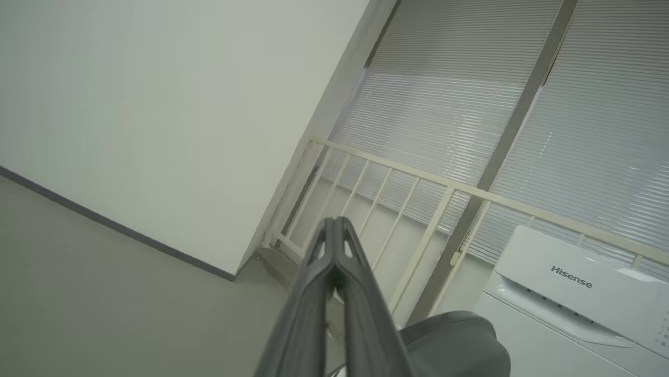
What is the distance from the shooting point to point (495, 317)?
426mm

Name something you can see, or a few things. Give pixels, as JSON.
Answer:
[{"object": "white railing", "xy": [401, 168]}, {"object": "pale wall", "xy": [157, 105]}]
